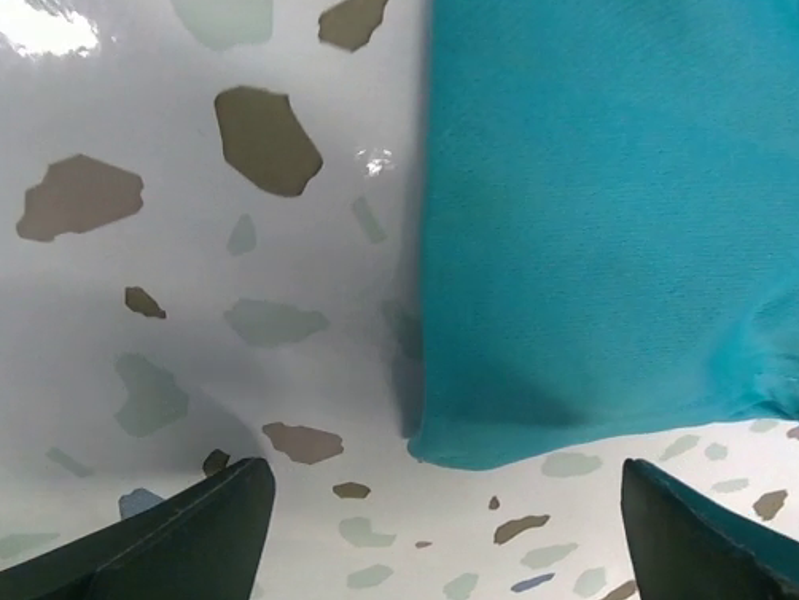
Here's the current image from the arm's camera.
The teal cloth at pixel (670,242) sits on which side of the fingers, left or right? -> right
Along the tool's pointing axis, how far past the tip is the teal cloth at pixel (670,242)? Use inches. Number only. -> 1.5
